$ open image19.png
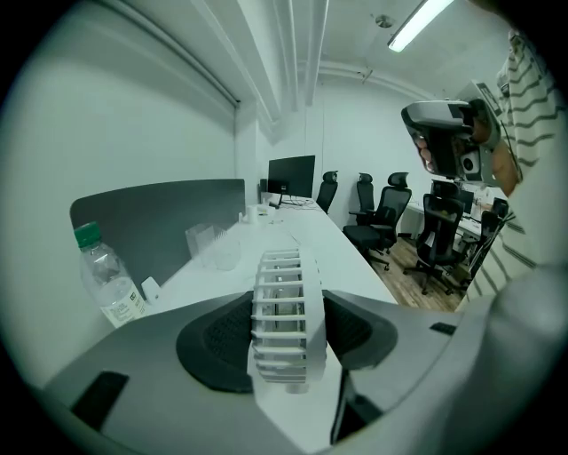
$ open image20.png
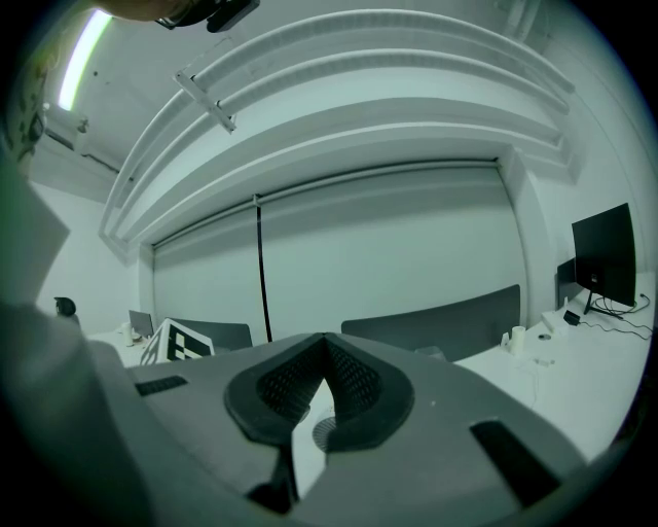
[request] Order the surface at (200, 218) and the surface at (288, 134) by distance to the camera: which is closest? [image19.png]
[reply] the surface at (200, 218)
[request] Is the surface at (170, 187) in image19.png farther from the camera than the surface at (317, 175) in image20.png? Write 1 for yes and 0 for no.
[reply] 0
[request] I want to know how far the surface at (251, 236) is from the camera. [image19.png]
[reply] 0.57 meters
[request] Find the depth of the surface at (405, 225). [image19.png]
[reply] 2.14 meters
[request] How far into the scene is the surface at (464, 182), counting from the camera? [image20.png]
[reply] 0.72 meters
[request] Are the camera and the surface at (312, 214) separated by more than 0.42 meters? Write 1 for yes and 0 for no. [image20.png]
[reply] 1
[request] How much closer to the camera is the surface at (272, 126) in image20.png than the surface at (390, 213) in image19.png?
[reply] 0.58 meters
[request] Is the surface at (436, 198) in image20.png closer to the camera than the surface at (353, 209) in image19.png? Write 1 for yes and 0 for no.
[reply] 1
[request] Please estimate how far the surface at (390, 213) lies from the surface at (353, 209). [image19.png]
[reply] 0.96 meters
